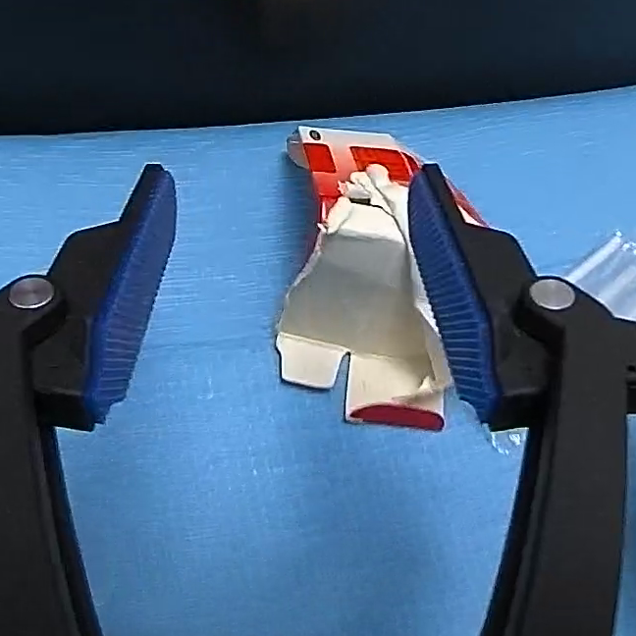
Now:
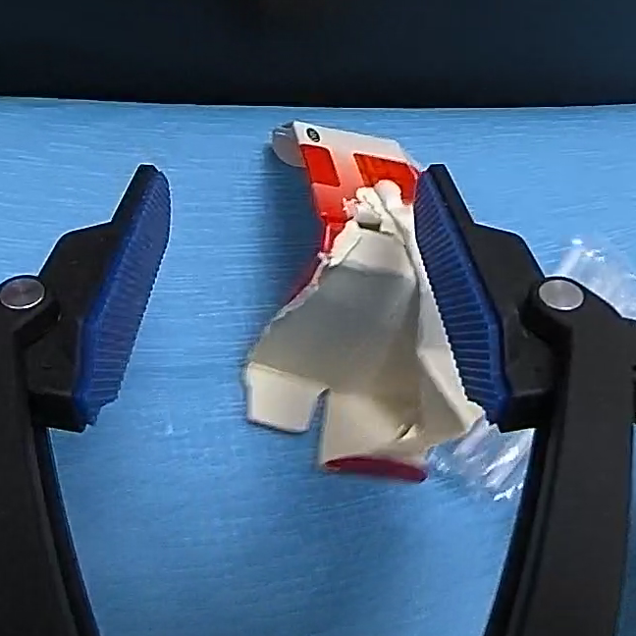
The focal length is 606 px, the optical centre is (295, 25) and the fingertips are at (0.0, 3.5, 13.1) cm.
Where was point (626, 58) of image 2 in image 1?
[624, 42]
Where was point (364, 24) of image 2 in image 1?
[358, 40]
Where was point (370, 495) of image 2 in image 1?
[395, 442]
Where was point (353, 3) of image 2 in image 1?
[345, 23]
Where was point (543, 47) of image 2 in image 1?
[531, 43]
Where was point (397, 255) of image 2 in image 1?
[387, 223]
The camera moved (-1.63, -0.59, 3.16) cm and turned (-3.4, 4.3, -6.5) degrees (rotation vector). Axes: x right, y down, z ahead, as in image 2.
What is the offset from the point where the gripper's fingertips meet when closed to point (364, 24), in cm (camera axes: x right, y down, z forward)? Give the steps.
In image 1: (358, 40)
Lens distortion: small
Corrected for the turn = (358, 40) rotated by (3.4, -4.3, 6.5) degrees = (312, 9)
Disparity in x = 312 - 364 = -52 px
Pixels from centre = 312 - 295 = 17 px
Depth = (focal length * move right - pixels from centre * move ahead) / disparity = (606 * (-1.63) - 17 * 3.16) / (-52) = (-987.78 - 53.72) / (-52) = -1041.5 / (-52) = 20.0 cm
Right of the camera = (x - centre x) * depth / focal length = (364 - 295) * 20.0 / 606 = 2.3 cm
Down from the camera = (y - centre y) * depth / focal length = (24 - 25) * 20.0 / 606 = 0.0 cm
Offset = (right, down, depth) - fingertips = (2.3, 0.0, 20.0) - (0.0, 3.5, 13.1) = (2.3, -3.5, 6.9) cm
Between the fingers? no
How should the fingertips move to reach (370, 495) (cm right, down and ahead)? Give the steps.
In image 1: (395, 442)
Lens distortion: too large to triangulate
Depth by eye ≈ 12.3 cm
Right of the camera ≈ 2.0 cm
Down from the camera ≈ 12.4 cm
Offset = (right, down, depth) - fingertips = (2.0, 12.4, 12.3) - (0.0, 3.5, 13.1) = (2.0, 8.9, -0.8) cm
Between the fingers? no
